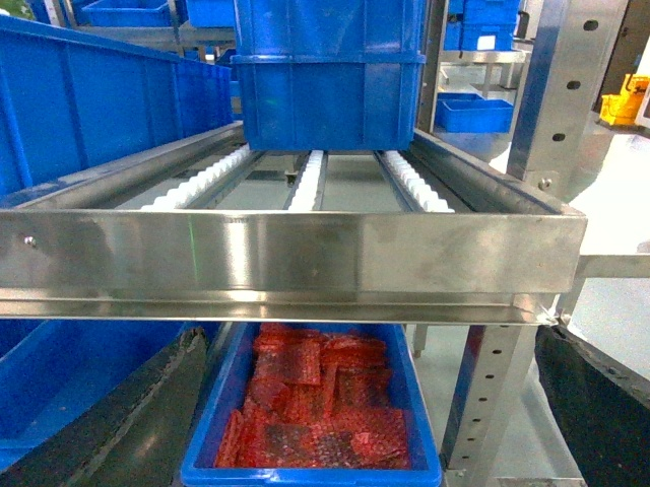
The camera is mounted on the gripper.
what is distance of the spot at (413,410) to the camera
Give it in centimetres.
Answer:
66.7
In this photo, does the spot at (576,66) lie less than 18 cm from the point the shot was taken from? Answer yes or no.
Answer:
No
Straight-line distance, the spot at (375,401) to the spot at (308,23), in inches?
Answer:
28.6
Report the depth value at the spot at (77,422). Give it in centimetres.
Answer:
6.7
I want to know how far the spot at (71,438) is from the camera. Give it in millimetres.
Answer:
65
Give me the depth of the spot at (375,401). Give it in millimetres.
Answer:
845
